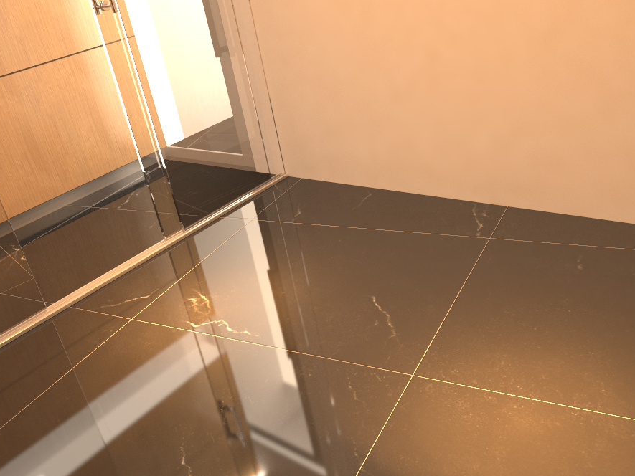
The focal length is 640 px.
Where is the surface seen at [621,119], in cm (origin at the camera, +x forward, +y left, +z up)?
(267, -126, 49)

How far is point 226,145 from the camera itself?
12.0ft

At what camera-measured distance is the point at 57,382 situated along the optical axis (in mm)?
2498

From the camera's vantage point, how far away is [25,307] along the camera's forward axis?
2.91 metres

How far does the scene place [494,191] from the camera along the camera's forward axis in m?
3.20

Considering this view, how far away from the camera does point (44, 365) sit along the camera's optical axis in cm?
262

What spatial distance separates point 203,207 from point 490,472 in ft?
7.56

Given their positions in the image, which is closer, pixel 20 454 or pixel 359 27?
pixel 20 454

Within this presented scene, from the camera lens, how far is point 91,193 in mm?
4480

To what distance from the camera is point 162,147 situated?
3.32 m

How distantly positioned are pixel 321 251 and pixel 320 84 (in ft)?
3.43

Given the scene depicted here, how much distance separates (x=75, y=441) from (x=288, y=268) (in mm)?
1226

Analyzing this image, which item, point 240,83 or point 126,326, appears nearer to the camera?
point 126,326

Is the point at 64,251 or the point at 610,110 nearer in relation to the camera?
the point at 610,110

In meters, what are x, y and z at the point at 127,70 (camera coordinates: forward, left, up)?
(3.12, 0.94, 0.83)

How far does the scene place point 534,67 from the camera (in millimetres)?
2792

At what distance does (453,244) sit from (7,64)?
2886 mm

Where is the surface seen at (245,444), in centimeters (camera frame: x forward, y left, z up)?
(202, 23, -66)

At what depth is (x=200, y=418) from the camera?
2169 mm

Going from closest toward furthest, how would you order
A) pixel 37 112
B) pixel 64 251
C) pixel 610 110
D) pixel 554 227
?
pixel 610 110 < pixel 554 227 < pixel 64 251 < pixel 37 112

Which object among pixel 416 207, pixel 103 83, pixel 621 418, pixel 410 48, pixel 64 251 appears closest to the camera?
pixel 621 418

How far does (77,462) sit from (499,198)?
2244 millimetres

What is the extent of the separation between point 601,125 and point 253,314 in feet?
5.51
